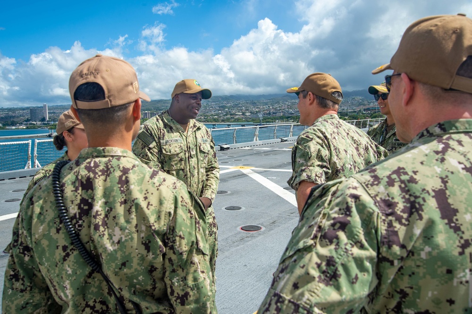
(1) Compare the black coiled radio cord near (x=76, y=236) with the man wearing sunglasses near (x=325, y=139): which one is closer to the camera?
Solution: Should be the black coiled radio cord.
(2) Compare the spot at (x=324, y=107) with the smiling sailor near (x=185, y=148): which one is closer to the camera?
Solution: Should be the spot at (x=324, y=107).
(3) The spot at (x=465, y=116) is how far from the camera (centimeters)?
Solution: I'd estimate 137.0 cm.
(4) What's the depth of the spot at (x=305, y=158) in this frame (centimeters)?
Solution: Approximately 239.0 cm.
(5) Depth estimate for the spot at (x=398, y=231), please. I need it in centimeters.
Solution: Around 127.7 cm.
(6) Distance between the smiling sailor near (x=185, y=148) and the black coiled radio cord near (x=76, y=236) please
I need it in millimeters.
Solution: 1552 mm or so.
